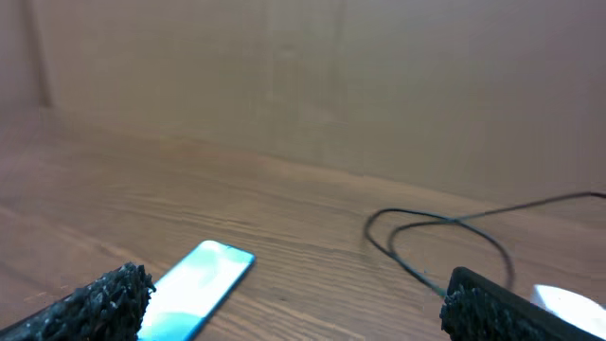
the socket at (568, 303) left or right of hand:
right
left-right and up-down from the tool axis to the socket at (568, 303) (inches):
11.0 right and 7.5 down
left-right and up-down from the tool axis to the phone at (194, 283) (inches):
4.5 left and 6.9 down
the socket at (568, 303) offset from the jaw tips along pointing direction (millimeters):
163
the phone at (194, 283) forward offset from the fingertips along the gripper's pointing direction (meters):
0.174
